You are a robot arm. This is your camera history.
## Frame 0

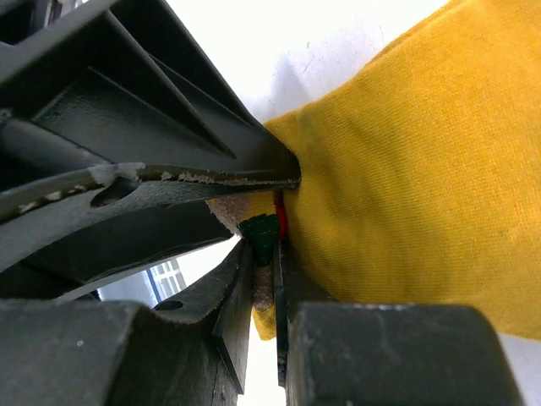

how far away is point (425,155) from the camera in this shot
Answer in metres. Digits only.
0.085
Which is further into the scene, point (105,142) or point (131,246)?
point (131,246)
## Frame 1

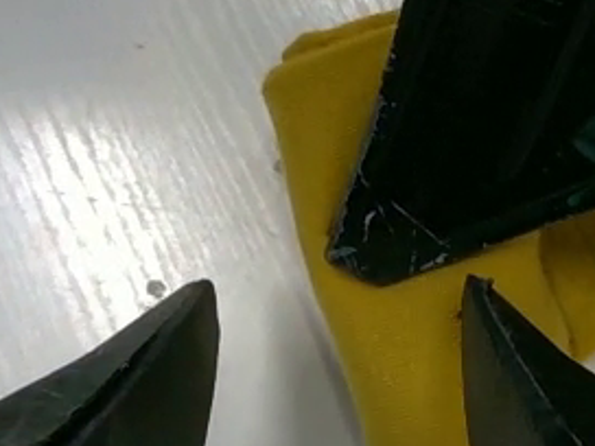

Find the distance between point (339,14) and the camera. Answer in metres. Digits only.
0.196
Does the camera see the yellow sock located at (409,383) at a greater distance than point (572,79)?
yes
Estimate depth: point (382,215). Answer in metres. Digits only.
0.151
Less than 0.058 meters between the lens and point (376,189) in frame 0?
no
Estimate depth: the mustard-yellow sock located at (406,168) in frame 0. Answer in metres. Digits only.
0.089
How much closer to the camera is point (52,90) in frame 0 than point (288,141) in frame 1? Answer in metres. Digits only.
0.095
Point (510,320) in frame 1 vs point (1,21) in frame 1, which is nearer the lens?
point (510,320) in frame 1
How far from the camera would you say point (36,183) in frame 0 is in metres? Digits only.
0.050
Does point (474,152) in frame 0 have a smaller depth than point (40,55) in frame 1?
yes
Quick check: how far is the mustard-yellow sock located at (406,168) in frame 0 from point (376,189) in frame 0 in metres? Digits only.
0.011
